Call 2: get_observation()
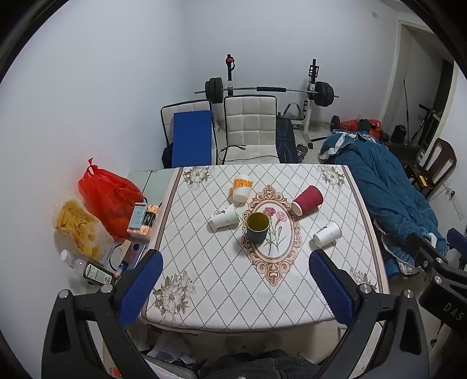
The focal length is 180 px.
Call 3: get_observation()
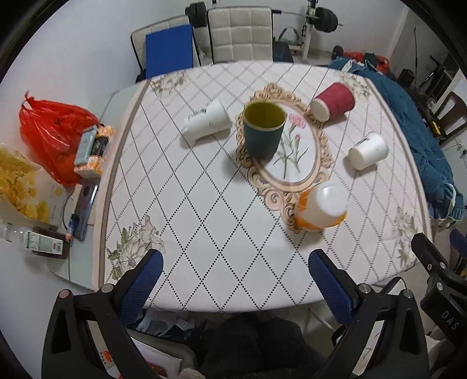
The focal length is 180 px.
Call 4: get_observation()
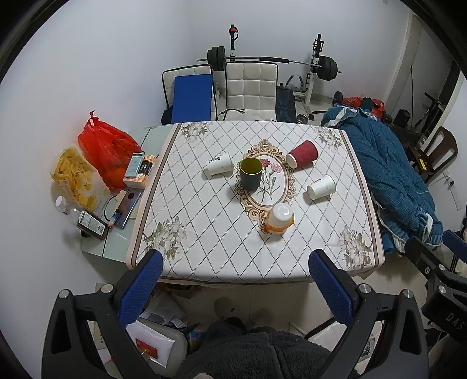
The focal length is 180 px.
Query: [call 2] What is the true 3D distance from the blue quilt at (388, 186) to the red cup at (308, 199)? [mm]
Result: 1226
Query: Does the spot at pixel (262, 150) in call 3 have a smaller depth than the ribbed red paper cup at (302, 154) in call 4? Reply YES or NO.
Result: YES
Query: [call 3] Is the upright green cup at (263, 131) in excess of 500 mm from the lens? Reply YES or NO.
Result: NO
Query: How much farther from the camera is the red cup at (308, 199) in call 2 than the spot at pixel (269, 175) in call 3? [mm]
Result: 276
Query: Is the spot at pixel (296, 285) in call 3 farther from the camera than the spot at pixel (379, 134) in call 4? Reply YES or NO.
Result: NO
